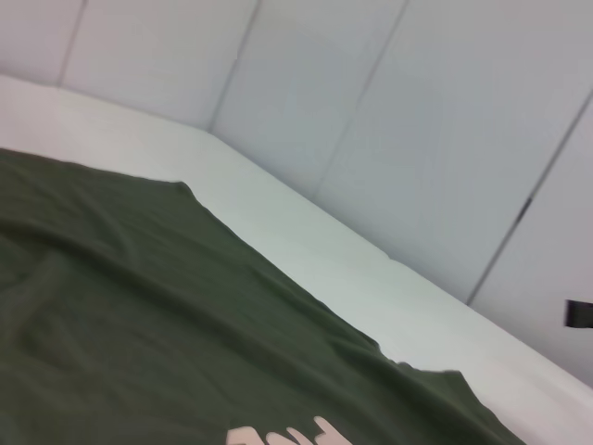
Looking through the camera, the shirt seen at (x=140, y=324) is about 43 cm away.
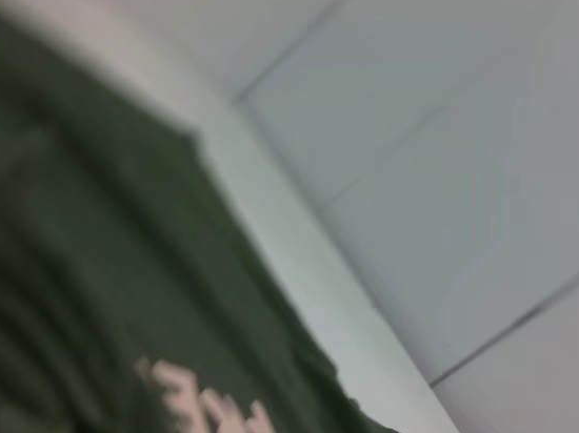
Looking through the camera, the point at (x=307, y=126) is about 123 cm away.
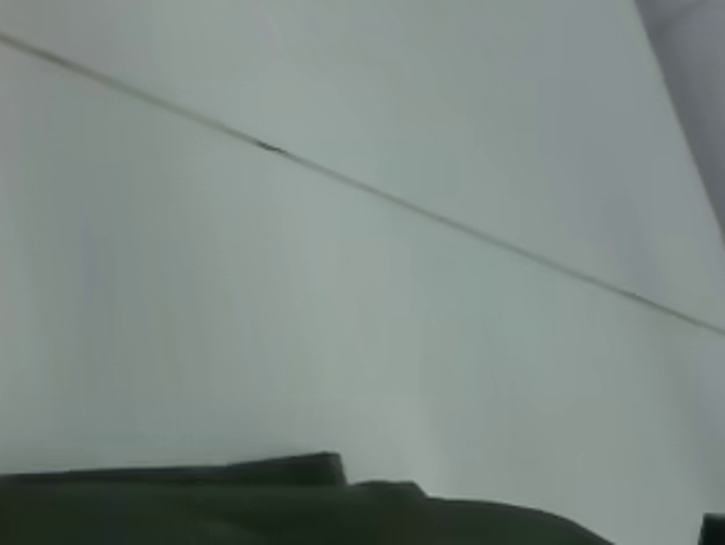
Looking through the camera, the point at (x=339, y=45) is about 64 cm away.
